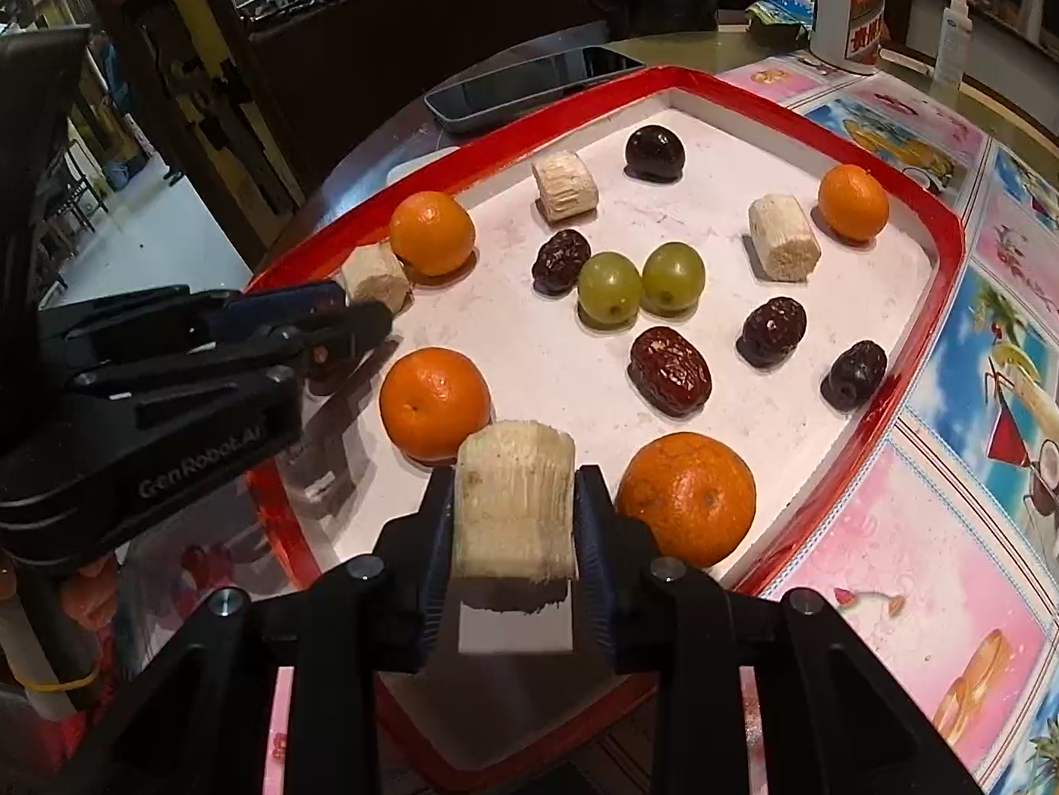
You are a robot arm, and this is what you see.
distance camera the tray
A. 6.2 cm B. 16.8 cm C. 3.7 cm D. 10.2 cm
D
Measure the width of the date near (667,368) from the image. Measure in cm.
2.9 cm
